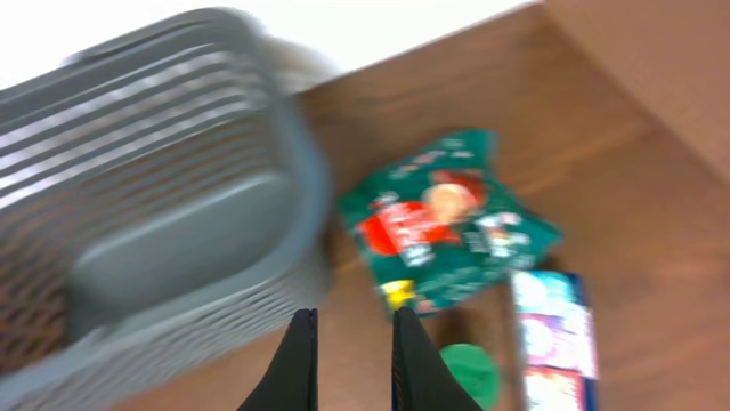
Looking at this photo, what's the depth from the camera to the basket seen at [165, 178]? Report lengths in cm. 53.5 centimeters
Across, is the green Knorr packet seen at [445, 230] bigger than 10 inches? No
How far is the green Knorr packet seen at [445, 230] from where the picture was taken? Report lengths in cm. 45.0 centimeters
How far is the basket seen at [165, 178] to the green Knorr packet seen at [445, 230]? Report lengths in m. 0.401 meters
